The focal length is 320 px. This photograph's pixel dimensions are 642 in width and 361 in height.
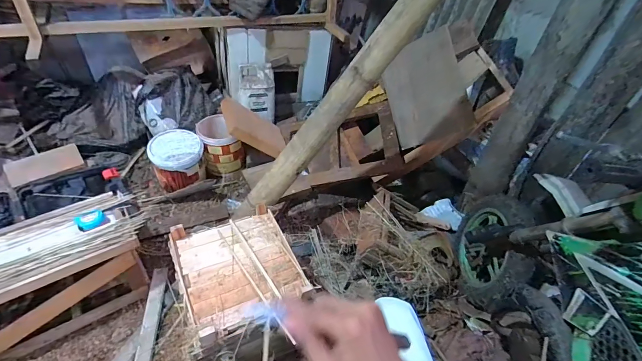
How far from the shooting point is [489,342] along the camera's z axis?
946 mm

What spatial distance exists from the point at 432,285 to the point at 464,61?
807mm

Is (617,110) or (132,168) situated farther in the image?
(132,168)

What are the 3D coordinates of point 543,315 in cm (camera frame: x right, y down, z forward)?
(44.9, 27.3, 64.5)

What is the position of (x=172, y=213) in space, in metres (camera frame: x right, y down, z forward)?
(-0.507, 0.115, 1.094)

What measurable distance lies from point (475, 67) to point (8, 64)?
193.7 cm

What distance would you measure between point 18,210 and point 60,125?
461mm

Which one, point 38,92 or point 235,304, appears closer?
point 235,304

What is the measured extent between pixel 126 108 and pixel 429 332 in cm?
138.0

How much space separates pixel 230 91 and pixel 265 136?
1.283ft

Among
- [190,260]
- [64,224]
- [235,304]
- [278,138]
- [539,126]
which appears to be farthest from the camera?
[278,138]

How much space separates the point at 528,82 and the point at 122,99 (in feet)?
4.815

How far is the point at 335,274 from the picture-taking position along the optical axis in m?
0.975

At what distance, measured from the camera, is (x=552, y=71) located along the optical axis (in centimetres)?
88.6

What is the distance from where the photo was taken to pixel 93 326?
851 mm

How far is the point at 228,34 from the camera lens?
1.332 meters

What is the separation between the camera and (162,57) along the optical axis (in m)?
1.485

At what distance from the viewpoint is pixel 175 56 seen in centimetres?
153.1

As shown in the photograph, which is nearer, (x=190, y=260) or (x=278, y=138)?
(x=190, y=260)

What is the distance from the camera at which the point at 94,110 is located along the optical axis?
51.37 inches

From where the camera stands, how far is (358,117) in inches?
53.79

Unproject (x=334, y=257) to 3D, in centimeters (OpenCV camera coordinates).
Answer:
(4.4, 24.9, 103.7)

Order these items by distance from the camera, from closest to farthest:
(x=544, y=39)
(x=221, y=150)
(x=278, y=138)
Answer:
(x=544, y=39) < (x=221, y=150) < (x=278, y=138)
